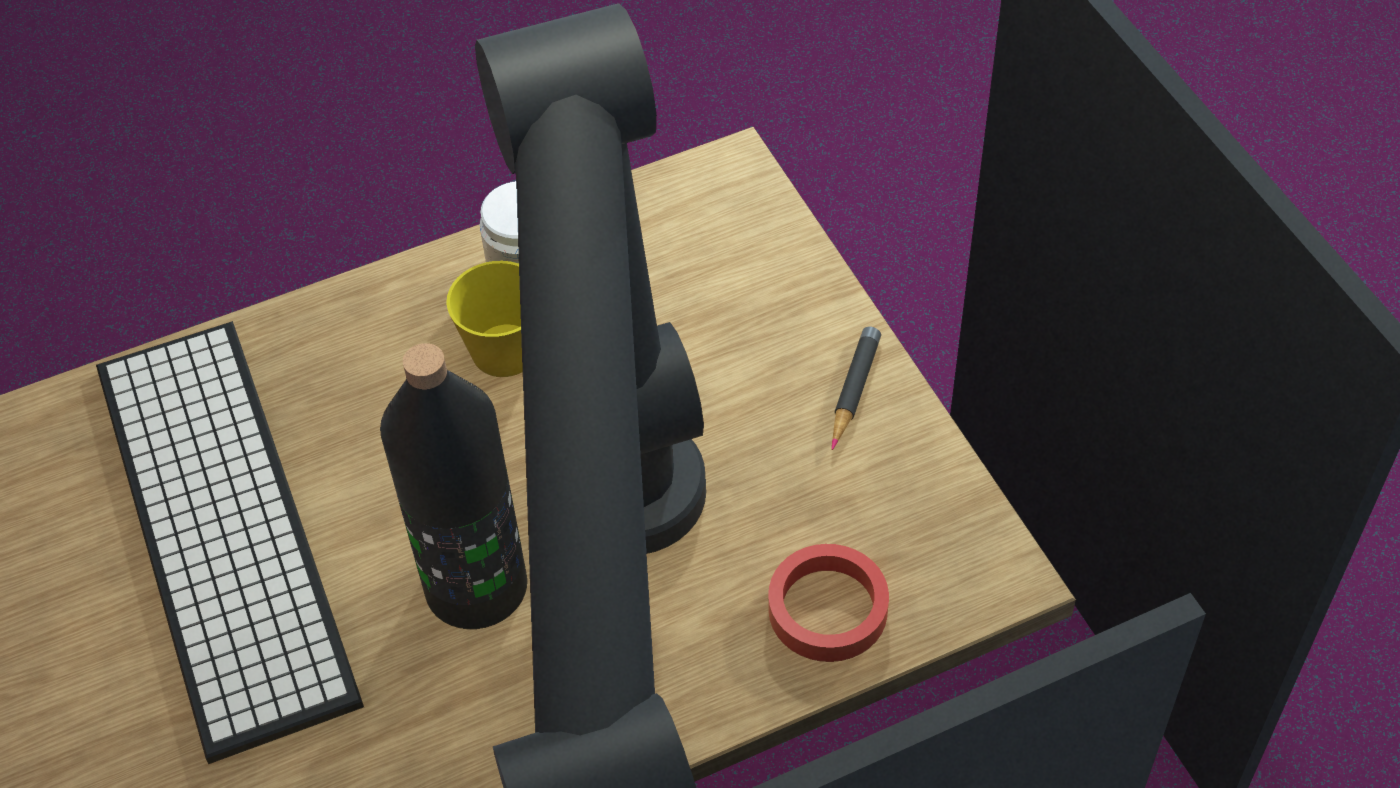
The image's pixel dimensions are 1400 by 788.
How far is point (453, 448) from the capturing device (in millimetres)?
1432

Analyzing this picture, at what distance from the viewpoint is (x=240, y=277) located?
2787mm

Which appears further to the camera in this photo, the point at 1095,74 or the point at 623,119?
the point at 1095,74

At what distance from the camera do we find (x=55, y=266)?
2.81 metres

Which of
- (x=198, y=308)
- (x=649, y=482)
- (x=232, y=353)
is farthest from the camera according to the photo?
(x=198, y=308)

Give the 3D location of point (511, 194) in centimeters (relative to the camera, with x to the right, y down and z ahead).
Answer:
(-17.3, -18.4, 178.3)

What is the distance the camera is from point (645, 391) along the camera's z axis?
1538 millimetres

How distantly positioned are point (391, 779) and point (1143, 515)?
0.96m

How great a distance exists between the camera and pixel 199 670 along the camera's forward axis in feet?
5.21

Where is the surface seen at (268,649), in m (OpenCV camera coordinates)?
(-0.356, 0.211, 1.598)

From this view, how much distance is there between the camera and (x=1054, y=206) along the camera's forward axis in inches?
81.33

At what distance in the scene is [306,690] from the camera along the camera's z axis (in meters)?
1.57

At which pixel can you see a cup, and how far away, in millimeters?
(489, 312), 1801 millimeters

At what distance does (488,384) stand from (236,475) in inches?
9.44

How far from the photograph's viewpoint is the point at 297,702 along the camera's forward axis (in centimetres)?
156.7

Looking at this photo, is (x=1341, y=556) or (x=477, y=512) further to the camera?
(x=1341, y=556)

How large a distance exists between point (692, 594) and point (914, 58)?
62.25 inches

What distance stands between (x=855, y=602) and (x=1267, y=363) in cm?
46.3
